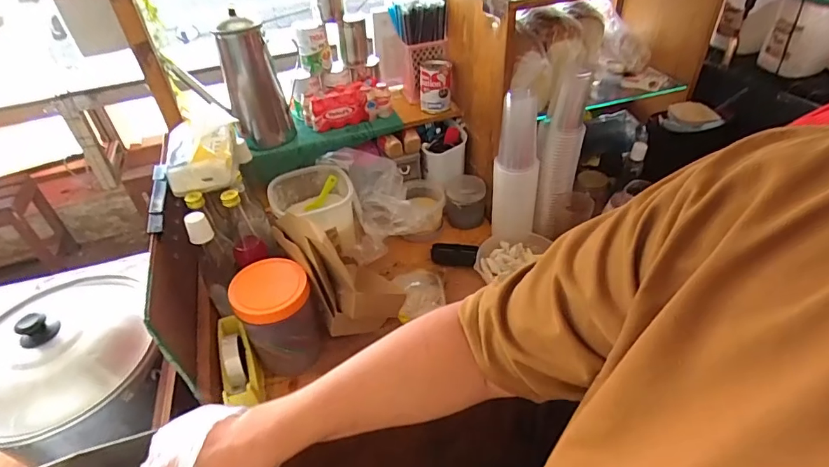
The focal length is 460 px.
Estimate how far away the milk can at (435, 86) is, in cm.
108.7
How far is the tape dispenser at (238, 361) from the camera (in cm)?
78.0
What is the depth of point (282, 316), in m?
0.737
